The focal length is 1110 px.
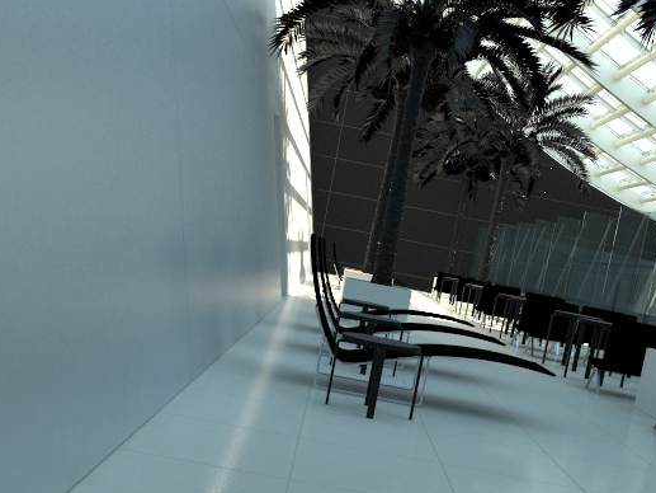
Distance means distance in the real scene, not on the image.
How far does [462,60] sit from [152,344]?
11.6 meters

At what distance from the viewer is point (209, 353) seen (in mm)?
8652

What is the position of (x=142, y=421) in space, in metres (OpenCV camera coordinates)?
(-0.96, 0.90, 5.69)

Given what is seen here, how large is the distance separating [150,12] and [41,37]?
8.42 ft

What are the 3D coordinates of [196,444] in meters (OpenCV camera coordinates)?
(-0.66, 0.98, 5.47)

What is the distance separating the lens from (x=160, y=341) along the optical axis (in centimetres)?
638

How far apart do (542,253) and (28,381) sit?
24.7 meters

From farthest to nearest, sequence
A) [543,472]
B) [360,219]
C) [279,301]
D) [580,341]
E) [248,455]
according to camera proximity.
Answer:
[360,219] > [279,301] > [580,341] > [543,472] > [248,455]

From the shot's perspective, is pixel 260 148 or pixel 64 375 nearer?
pixel 64 375

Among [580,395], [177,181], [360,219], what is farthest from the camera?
[360,219]

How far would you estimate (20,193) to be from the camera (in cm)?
378

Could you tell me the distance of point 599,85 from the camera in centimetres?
3036

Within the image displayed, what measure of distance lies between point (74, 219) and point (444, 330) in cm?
691

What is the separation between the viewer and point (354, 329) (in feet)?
37.9

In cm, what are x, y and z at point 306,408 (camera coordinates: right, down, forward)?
(-14, 108, 731)

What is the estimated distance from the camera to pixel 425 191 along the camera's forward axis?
41.5 m

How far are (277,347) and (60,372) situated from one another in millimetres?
6876

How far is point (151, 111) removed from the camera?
6524 mm

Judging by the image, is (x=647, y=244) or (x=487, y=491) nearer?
(x=487, y=491)

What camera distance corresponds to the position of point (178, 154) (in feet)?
24.6

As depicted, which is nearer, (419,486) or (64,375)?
(64,375)

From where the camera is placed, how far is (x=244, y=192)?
1244 centimetres

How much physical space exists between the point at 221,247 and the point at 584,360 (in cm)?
900
